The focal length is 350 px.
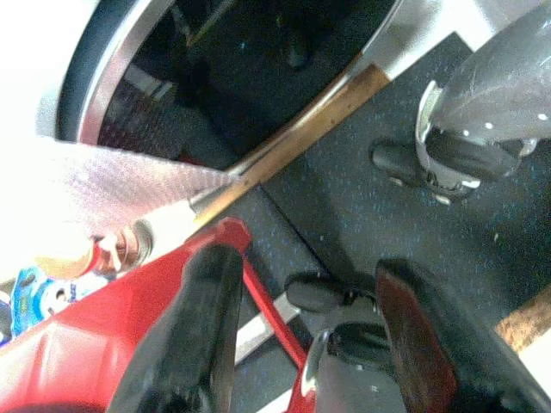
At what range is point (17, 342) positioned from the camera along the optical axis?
0.821ft

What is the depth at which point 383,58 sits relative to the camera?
0.738m

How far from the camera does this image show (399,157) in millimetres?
625

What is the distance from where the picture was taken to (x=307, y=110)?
69.6 cm

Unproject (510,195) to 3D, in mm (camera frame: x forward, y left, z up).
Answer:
(625, -413, 18)

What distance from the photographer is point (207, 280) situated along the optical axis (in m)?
0.075

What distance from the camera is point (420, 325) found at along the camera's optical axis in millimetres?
72

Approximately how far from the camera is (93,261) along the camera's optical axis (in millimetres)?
661

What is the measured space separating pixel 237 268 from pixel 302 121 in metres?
0.654

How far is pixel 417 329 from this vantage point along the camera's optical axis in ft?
0.243

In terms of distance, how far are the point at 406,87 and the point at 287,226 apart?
0.347 metres

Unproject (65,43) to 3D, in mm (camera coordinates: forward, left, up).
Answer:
(193, 117, 89)

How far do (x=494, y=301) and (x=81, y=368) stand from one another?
0.653 metres

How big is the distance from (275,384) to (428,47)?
738 mm

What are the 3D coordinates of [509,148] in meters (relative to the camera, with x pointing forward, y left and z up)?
(0.298, -0.196, 0.049)

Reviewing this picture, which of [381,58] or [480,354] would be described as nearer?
[480,354]

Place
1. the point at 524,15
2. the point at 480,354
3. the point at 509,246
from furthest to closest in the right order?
the point at 509,246 > the point at 524,15 > the point at 480,354

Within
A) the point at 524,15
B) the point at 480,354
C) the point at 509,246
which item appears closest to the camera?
the point at 480,354

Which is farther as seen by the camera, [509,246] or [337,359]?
[509,246]

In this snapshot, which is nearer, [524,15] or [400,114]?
[524,15]

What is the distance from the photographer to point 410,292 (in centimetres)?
7.9

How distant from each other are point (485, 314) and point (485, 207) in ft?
0.630

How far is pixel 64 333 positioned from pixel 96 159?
0.125m
